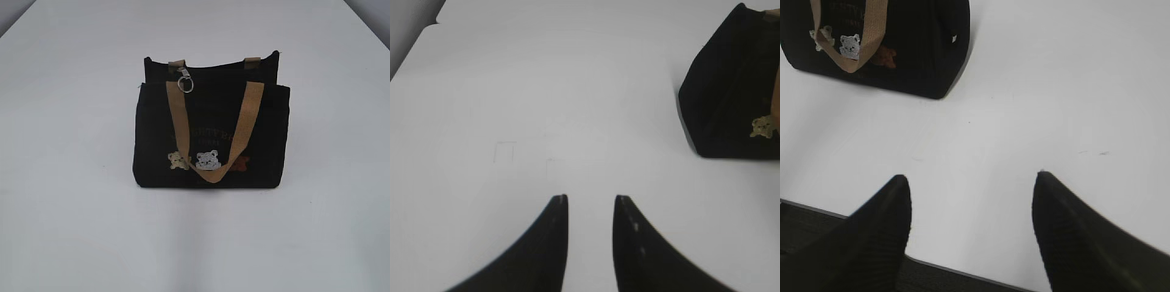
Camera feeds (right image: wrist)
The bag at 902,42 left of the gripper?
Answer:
yes
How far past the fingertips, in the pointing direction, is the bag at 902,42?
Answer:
Still 31 cm.
